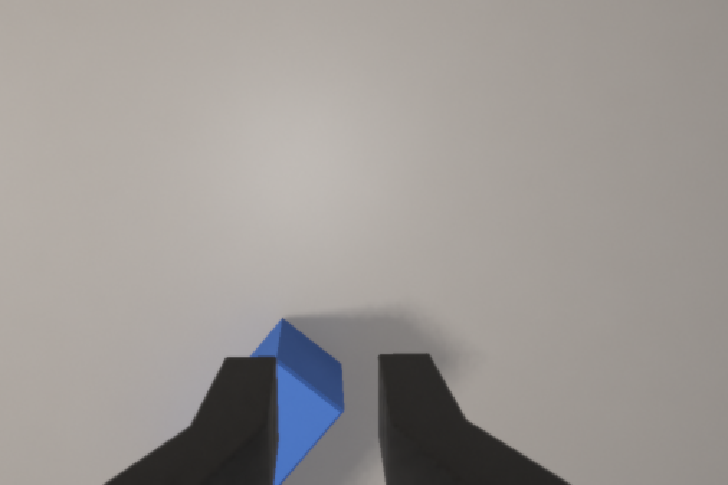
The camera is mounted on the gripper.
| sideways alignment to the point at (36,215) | Left by 15.1 cm. |
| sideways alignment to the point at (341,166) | Right by 0.9 cm. |
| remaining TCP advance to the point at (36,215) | 26.3 cm. |
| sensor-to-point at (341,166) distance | 38.8 cm. |
